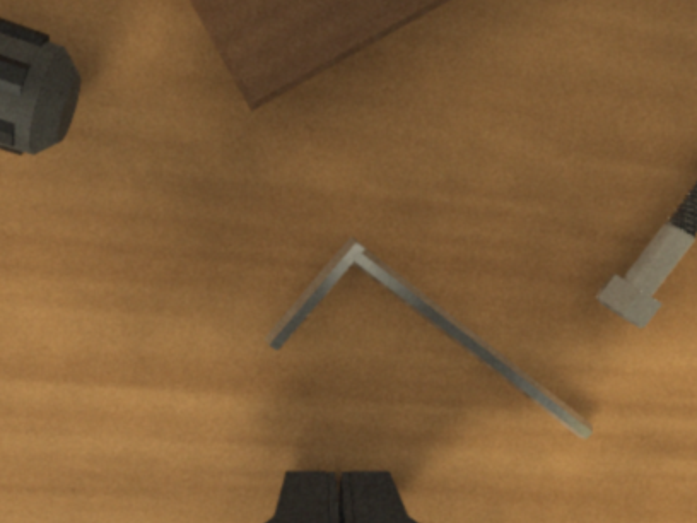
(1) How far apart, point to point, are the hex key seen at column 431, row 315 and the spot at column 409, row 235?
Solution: 0.015m
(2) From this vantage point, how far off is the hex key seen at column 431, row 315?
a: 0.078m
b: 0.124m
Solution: b
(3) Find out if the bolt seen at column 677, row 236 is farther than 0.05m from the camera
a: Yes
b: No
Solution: a
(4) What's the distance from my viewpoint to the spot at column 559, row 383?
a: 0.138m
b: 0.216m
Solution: a
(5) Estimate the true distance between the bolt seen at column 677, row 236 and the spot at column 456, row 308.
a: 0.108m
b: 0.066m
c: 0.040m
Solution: c
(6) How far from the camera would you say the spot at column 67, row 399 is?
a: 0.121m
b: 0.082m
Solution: a
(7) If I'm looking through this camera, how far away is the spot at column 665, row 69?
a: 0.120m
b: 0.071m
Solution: a
